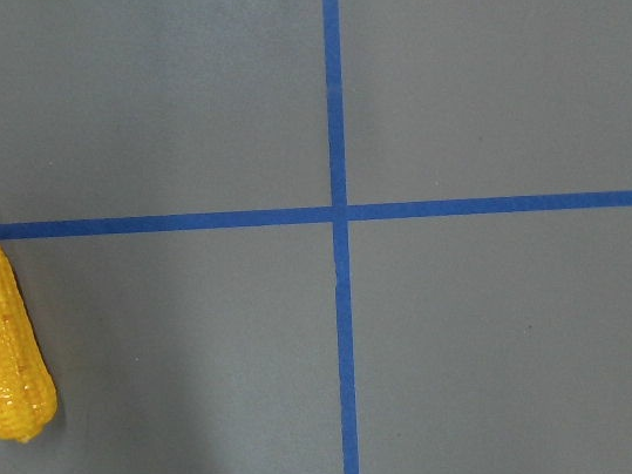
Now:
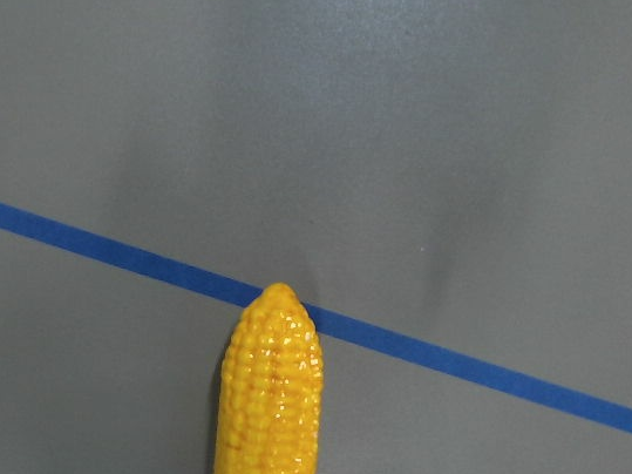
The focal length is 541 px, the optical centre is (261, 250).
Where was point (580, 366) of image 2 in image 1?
[180, 198]
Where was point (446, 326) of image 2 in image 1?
[86, 205]
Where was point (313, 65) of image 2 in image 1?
out of view
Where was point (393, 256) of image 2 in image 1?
[35, 175]
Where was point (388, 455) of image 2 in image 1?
[85, 299]
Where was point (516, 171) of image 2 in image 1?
[88, 95]
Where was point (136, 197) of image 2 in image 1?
out of view
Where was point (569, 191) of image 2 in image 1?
[125, 95]
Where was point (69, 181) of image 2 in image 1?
out of view
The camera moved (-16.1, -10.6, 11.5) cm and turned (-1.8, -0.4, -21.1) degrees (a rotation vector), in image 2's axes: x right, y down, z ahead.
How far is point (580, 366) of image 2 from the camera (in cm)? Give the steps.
Match in image 1: (180, 198)
Lens distortion: small
Without the rotation = (180, 198) rotated by (1.8, 0.4, 21.1) degrees = (211, 156)
Shift in x = 211 − 580 = -369 px
Pixels from centre = 211 − 261 = -50 px
Depth = (focal length × move right − pixels from centre × move ahead) / shift = (541 × (-16.1) − (-50) × 11.5) / (-369) = (-8710.1 − (-575)) / (-369) = -8135.1 / (-369) = 22.0 cm
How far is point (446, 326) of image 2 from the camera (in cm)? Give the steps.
Match in image 1: (86, 205)
Lens distortion: small
Without the rotation = (86, 205) rotated by (1.8, 0.4, 21.1) degrees = (120, 129)
Shift in x = 120 − 446 = -326 px
Pixels from centre = 120 − 261 = -141 px
Depth = (focal length × move right − pixels from centre × move ahead) / shift = (541 × (-16.1) − (-141) × 11.5) / (-326) = (-8710.1 − (-1621.5)) / (-326) = -7088.6 / (-326) = 21.7 cm
